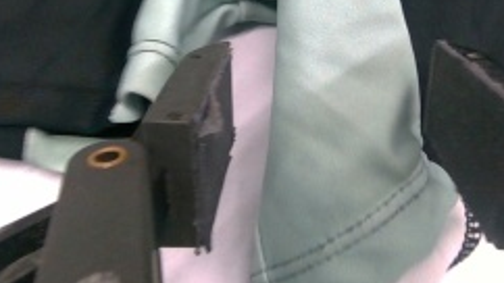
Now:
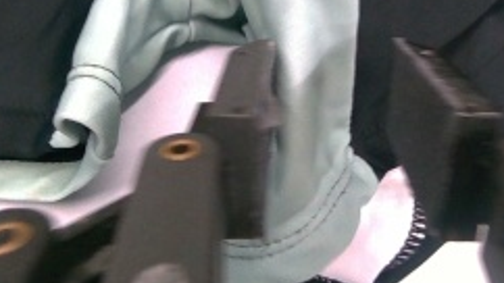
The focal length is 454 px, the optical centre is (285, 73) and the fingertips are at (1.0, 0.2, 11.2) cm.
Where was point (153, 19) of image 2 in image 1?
out of view
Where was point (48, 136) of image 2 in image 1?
[108, 111]
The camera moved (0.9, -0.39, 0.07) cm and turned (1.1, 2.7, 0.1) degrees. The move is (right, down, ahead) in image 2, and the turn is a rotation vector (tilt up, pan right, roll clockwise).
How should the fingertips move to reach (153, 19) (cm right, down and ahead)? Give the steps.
Same point in image 1: out of view, so can't triangulate
Estimated depth ≈ 13.6 cm
Right of the camera = (x - centre x) × depth / focal length = (153 - 285) × 13.6 / 454 = -4.0 cm
Down from the camera = (y - centre y) × depth / focal length = (19 - 73) × 13.6 / 454 = -1.6 cm
Offset = (right, down, depth) - fingertips = (-4.0, -1.6, 13.6) - (1.0, 0.2, 11.2) = (-5.0, -1.8, 2.4) cm
Would closing now pinch that exact spot? no
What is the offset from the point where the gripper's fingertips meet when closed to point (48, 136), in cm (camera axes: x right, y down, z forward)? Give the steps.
Same point in image 1: (108, 111)
Lens distortion: small
Without the rotation = (108, 111) rotated by (-1.1, -2.7, -0.1) degrees = (83, 121)
Shift in x = 83 - 48 = 35 px
Pixels from centre = 83 - 285 = -202 px
Depth = (focal length × move right - pixels from centre × move ahead) / shift = (454 × 0.9 - (-202) × 0.07) / 35 = (408.6 - (-14.14)) / 35 = 422.74 / 35 = 12.1 cm
Right of the camera = (x - centre x) × depth / focal length = (48 - 285) × 12.1 / 454 = -6.3 cm
Down from the camera = (y - centre y) × depth / focal length = (136 - 73) × 12.1 / 454 = 1.7 cm
Offset = (right, down, depth) - fingertips = (-6.3, 1.7, 12.1) - (1.0, 0.2, 11.2) = (-7.3, 1.5, 0.9) cm
Would closing now pinch that exact spot? no
